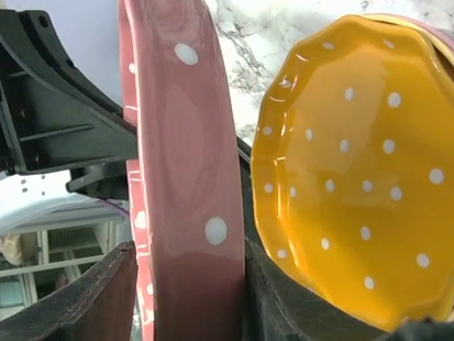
Moving the orange dotted plate @ [373, 215] over to the pink plate @ [185, 173] requires a horizontal shift in the frame to the left.
toward the orange dotted plate @ [373, 215], the camera-relative depth direction for the pink plate @ [185, 173]: farther
